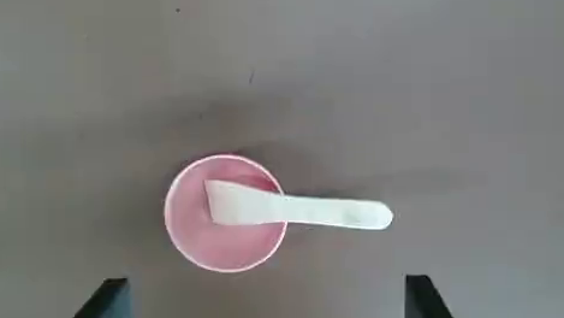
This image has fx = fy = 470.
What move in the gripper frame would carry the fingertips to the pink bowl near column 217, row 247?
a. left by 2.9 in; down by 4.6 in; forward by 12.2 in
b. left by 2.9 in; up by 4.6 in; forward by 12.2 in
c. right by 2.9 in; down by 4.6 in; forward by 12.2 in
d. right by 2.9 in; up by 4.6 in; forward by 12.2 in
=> a
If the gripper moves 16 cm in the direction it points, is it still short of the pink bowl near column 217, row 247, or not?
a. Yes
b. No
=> a
